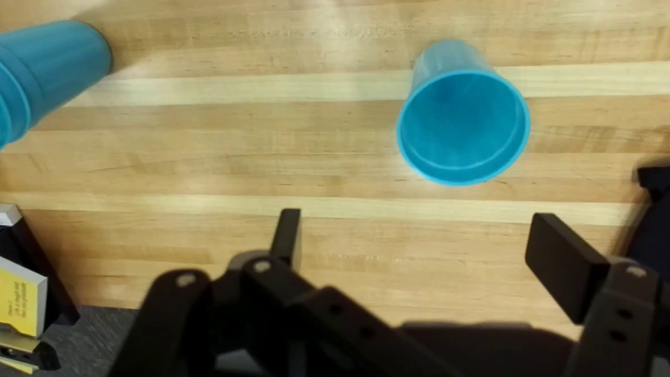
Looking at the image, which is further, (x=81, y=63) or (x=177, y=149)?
(x=177, y=149)

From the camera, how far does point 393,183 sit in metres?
0.408

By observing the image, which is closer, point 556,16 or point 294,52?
point 556,16

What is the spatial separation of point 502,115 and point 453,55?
5.2 cm

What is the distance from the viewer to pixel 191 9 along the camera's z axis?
1.137ft

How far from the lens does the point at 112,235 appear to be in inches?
20.51

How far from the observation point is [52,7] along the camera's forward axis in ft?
1.200

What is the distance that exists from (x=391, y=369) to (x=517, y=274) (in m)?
0.421

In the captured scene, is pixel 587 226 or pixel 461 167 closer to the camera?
pixel 461 167

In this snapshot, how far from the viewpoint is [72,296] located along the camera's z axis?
613 millimetres

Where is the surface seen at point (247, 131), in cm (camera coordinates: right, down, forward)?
(-8.4, -5.6, 40.2)

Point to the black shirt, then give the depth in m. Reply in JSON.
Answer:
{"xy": [668, 222], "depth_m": 0.357}

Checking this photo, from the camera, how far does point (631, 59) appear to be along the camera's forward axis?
12.34 inches

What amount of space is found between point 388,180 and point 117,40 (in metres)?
0.279

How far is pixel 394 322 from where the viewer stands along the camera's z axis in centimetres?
51.7

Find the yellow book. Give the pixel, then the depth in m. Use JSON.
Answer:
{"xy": [8, 290], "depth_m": 0.506}

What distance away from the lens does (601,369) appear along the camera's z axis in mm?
72

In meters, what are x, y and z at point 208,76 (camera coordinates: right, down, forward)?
(-0.115, -0.102, 0.378)

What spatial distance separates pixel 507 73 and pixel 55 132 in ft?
1.482
